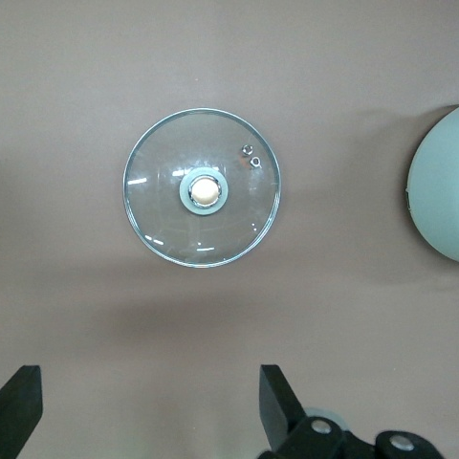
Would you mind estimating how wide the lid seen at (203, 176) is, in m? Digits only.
0.236
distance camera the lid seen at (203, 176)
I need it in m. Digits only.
0.515
